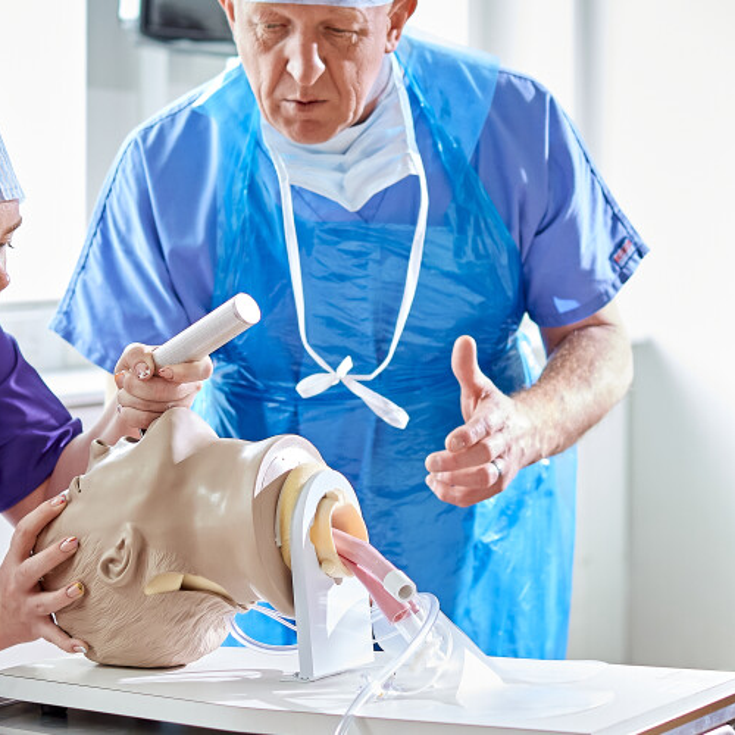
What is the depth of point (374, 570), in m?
1.256
